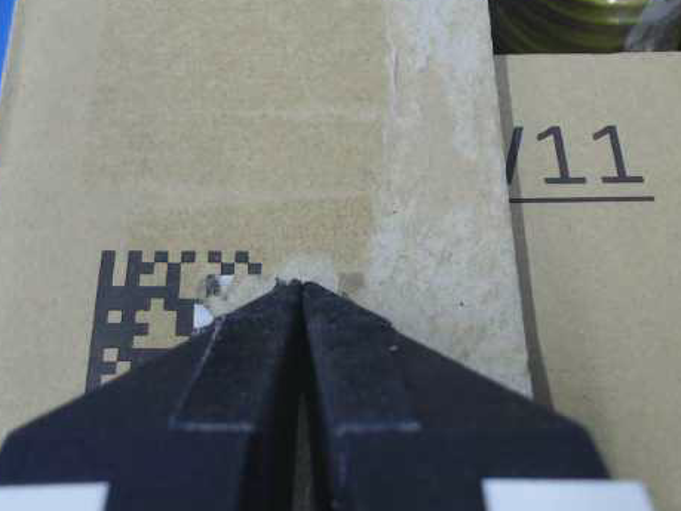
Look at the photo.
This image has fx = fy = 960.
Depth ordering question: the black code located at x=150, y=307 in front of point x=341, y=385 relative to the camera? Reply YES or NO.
NO
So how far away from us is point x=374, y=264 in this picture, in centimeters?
17.3cm from the camera.
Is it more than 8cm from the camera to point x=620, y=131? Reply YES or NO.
YES
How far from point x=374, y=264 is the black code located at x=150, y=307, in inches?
The distance is about 1.6in.
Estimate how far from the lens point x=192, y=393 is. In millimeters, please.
Point x=192, y=393 sits about 107mm away.
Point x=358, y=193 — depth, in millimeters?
Maybe 180mm.
